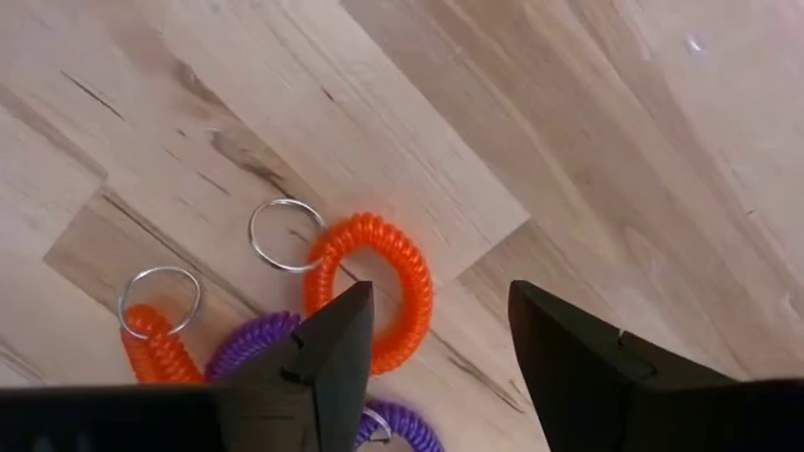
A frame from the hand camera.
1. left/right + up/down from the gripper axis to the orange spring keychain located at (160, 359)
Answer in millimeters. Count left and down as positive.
(+95, +35)
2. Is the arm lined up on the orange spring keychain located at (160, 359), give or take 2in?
No.
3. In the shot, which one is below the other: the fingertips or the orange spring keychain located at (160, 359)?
The orange spring keychain located at (160, 359).
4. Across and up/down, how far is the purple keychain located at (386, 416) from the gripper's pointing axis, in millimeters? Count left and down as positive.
(+19, +61)
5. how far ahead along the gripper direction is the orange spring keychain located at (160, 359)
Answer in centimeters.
1.8
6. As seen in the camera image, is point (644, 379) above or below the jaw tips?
Below.
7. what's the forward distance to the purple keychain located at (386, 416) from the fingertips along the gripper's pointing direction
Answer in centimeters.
2.0
